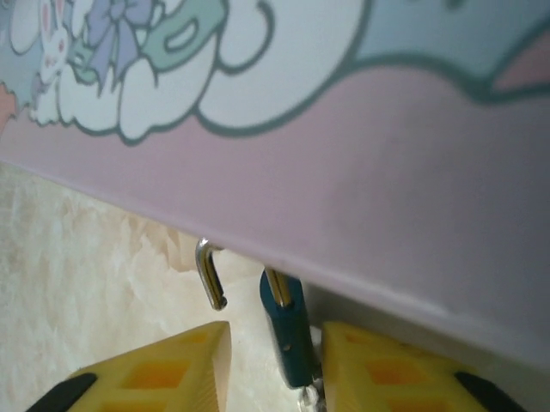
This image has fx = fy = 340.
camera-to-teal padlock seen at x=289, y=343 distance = 3.4 inches
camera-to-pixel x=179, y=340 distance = 3.1 inches
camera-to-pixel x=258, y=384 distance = 4.7 inches
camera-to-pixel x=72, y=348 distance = 8.4 inches
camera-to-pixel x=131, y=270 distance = 7.0 inches
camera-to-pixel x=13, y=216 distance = 12.6 inches
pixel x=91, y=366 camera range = 2.7 inches
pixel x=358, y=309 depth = 3.9 inches
